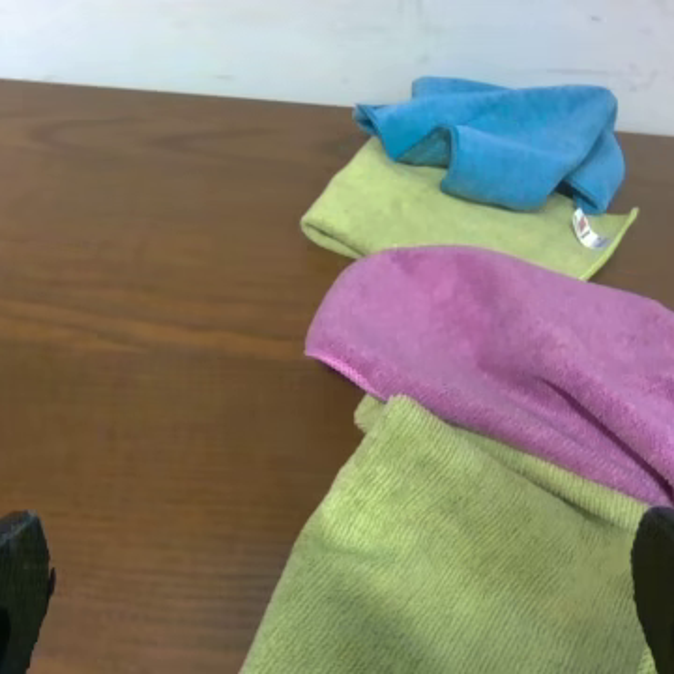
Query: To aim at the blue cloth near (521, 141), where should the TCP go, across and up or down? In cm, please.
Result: right by 13.7 centimeters / up by 1.5 centimeters
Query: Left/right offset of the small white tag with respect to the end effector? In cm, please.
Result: right by 17.8 centimeters
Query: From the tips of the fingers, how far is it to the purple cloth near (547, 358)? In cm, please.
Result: 19.7 centimeters
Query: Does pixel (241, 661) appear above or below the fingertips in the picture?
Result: below
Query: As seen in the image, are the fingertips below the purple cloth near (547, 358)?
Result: yes
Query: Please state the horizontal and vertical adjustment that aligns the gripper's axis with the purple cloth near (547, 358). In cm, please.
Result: right by 9.4 centimeters / down by 4.9 centimeters
